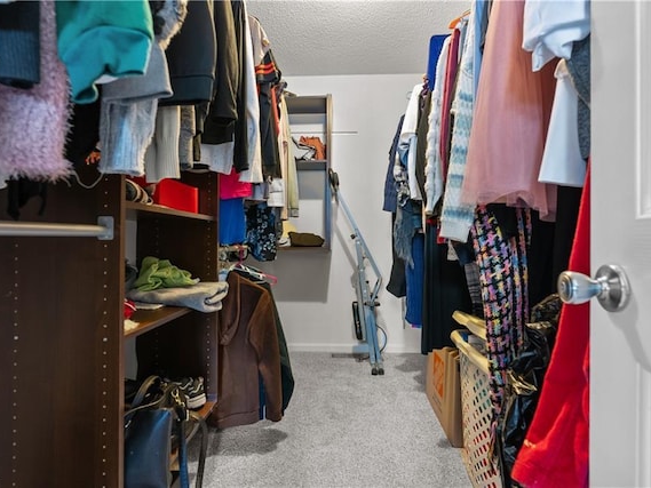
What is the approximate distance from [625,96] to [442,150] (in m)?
0.78

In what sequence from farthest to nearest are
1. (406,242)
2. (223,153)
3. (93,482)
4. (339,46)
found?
(339,46)
(406,242)
(223,153)
(93,482)

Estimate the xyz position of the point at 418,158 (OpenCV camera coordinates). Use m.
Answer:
(0.39, -0.36, 1.55)

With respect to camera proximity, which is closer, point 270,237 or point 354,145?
point 270,237

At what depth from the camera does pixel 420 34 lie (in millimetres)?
2288

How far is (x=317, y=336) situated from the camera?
2806 mm

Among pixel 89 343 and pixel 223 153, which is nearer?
pixel 89 343

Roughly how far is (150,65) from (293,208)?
1.74 m

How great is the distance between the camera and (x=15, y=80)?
0.45 m

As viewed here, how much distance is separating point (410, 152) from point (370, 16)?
96cm

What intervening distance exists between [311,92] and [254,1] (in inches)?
33.7

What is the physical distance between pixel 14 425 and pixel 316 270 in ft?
6.85

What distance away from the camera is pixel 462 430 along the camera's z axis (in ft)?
4.74

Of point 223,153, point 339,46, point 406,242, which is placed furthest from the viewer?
point 339,46

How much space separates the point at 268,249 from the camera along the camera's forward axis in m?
2.04

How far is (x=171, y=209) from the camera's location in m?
1.10

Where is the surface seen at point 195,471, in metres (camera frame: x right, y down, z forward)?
(-0.47, 0.83, 1.32)

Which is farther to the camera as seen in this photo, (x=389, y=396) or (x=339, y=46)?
(x=339, y=46)

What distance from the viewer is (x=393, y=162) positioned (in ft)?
7.10

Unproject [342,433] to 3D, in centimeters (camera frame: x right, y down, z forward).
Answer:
(7, 82, 157)

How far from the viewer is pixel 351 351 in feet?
9.01

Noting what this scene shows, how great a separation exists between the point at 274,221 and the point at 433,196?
107 centimetres

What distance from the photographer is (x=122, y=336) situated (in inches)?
33.1
